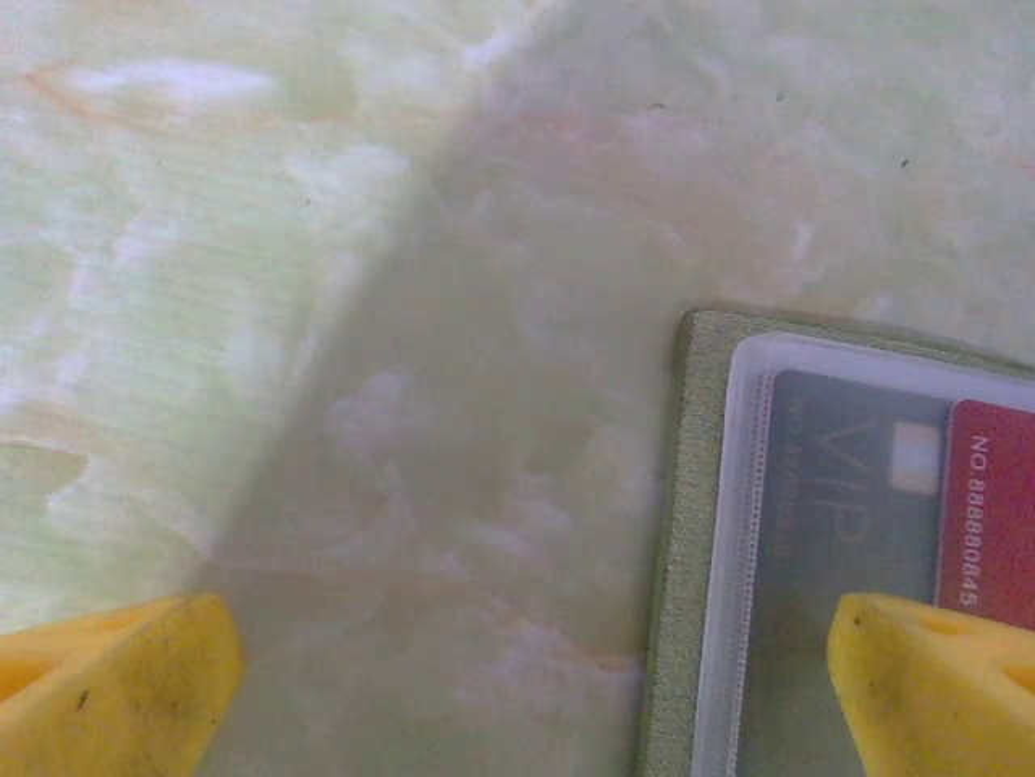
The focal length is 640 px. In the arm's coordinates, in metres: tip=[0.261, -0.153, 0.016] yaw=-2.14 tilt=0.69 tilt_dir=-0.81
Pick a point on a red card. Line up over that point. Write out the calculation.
Red card: pixel (987, 570)
Spot straight below the gripper: (516, 580)
Error right in the picture: about 0.080 m
Error up in the picture: about 0.001 m
Picture right, in the arm's axes = (cos(yaw), sin(yaw)) = (cos(-2.14), sin(-2.14)) = (-0.539, -0.842)
Picture up, in the arm's axes = (-sin(yaw), cos(yaw)) = (0.842, -0.539)
Move = error right * picture right + error up * picture up = 0.080 * (-0.539, -0.842) + 0.001 * (0.842, -0.539) = (-0.042, -0.068) m
New position = tip + move = (0.261, -0.153) + (-0.042, -0.068) = (0.219, -0.221) m
Distance to move = sqrt((-0.042)^2 + (-0.068)^2) = 0.080 m
Lined up before the move (within 0.02 m)? 0.080 >= 0.02, so no
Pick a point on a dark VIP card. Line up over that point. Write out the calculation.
Dark VIP card: pixel (853, 449)
Spot straight below the gripper: (516, 580)
Error right in the picture: about 0.056 m
Error up in the picture: about 0.022 m
Picture right, in the arm's axes = (cos(yaw), sin(yaw)) = (cos(-2.14), sin(-2.14)) = (-0.539, -0.842)
Picture up, in the arm's axes = (-sin(yaw), cos(yaw)) = (0.842, -0.539)
Move = error right * picture right + error up * picture up = 0.056 * (-0.539, -0.842) + 0.022 * (0.842, -0.539) = (-0.012, -0.059) m
New position = tip + move = (0.261, -0.153) + (-0.012, -0.059) = (0.249, -0.212) m
Distance to move = sqrt((-0.012)^2 + (-0.059)^2) = 0.060 m
Lined up before the move (within 0.02 m)? 0.060 >= 0.02, so no
